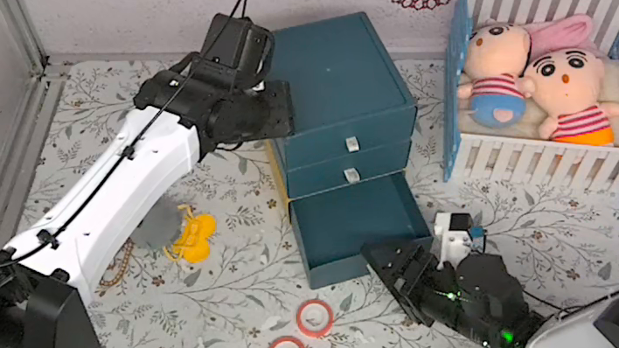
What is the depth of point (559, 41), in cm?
110.2
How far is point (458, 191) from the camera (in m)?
1.055
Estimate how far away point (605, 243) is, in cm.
99.6
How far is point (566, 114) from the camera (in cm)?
100.8
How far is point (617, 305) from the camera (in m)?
0.528
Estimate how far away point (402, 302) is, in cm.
83.1
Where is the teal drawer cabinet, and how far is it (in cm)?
(342, 171), 94.0 cm
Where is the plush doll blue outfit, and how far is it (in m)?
(497, 54), 1.046 m
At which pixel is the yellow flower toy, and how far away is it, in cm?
(194, 245), 98.9 cm
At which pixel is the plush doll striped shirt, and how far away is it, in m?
(566, 85), 0.998 m
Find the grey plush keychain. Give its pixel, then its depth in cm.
(161, 228), 94.5 cm
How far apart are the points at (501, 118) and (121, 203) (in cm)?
67.9
